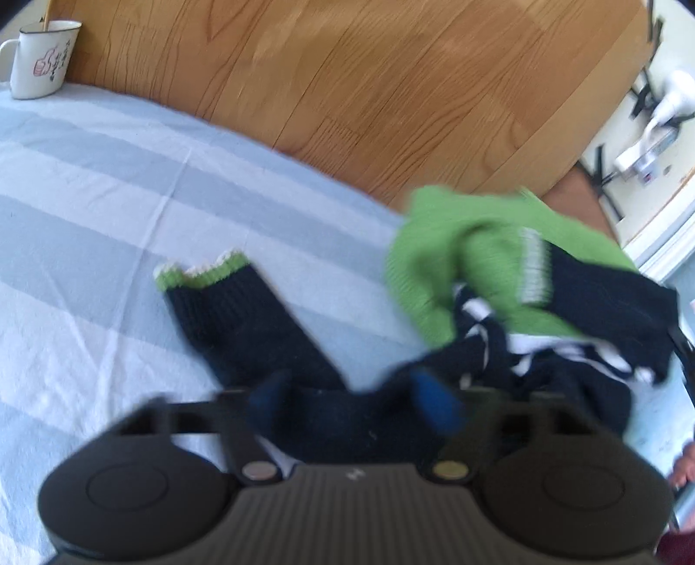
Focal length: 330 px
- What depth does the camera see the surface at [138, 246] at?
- 17.1 centimetres
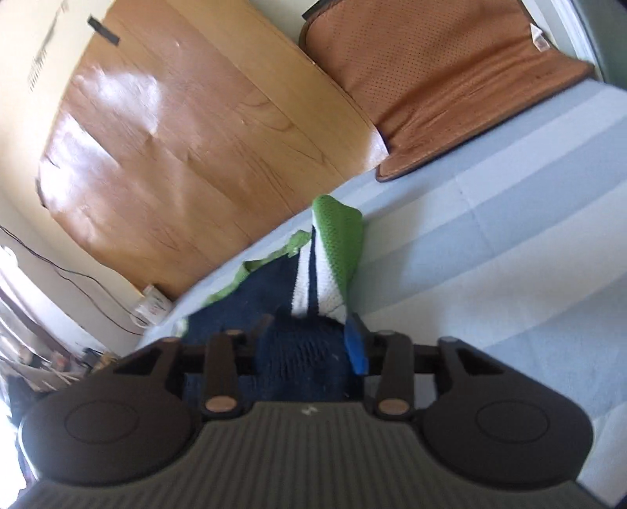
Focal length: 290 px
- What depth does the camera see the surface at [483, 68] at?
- 30.2 centimetres
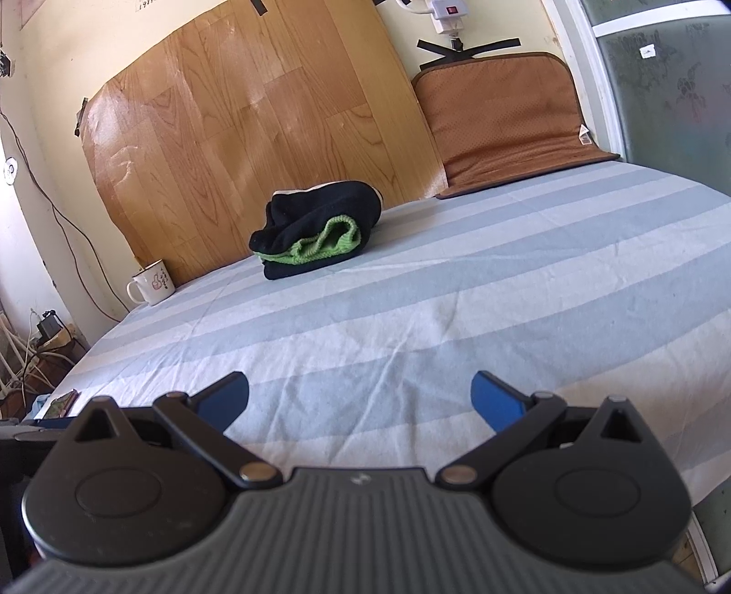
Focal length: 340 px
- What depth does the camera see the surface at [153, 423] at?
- 7.6 centimetres
